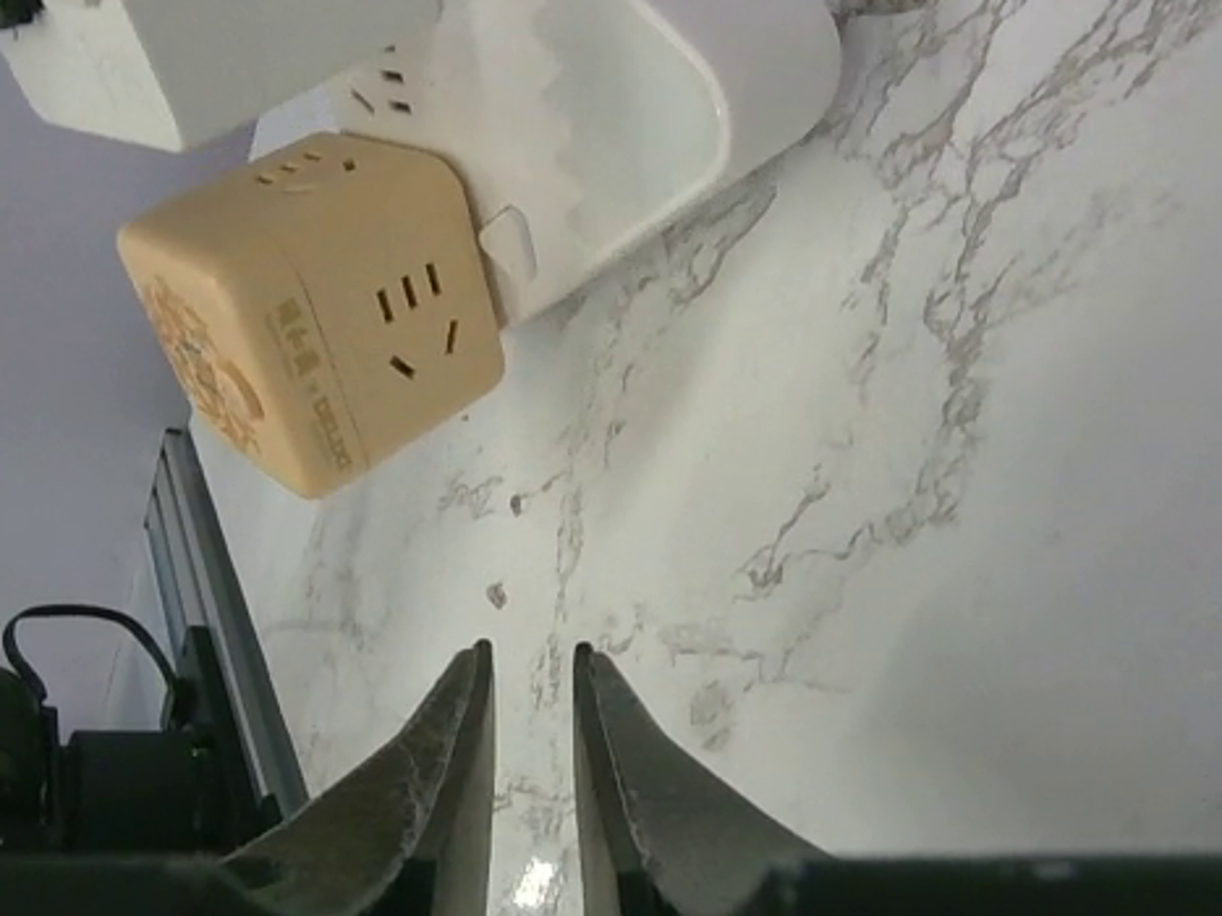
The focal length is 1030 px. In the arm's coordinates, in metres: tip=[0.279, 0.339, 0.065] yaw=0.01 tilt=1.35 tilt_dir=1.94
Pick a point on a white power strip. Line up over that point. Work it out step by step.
White power strip: pixel (194, 14)
Going straight down, the gripper lands at: (803, 695)
Gap right in the image ≈ -0.008 m
Gap up in the image ≈ 0.097 m
Image right, in the arm's axes = (cos(yaw), sin(yaw)) = (cos(0.01), sin(0.01)) = (1.000, 0.010)
Image up, in the arm's axes = (-sin(yaw), cos(yaw)) = (-0.010, 1.000)
Move = gap right × image right + gap up × image up = -0.008 × (1.000, 0.010) + 0.097 × (-0.010, 1.000) = (-0.009, 0.097) m
New position = tip + move = (0.279, 0.339) + (-0.009, 0.097) = (0.270, 0.436) m
Distance to move = √((-0.009)² + 0.097²) = 0.097 m
Already lined up (within 0.02 m)? 0.097 ≥ 0.02, so no
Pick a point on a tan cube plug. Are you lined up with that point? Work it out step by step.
Tan cube plug: pixel (317, 297)
Going straight down, the gripper lands at: (803, 695)
Gap right in the image ≈ -0.045 m
Gap up in the image ≈ 0.076 m
Image right, in the arm's axes = (cos(yaw), sin(yaw)) = (cos(0.01), sin(0.01)) = (1.000, 0.010)
Image up, in the arm's axes = (-sin(yaw), cos(yaw)) = (-0.010, 1.000)
Move = gap right × image right + gap up × image up = -0.045 × (1.000, 0.010) + 0.076 × (-0.010, 1.000) = (-0.046, 0.076) m
New position = tip + move = (0.279, 0.339) + (-0.046, 0.076) = (0.233, 0.415) m
Distance to move = √((-0.046)² + 0.076²) = 0.089 m
Lined up (within 0.02 m)? 0.089 ≥ 0.02, so no
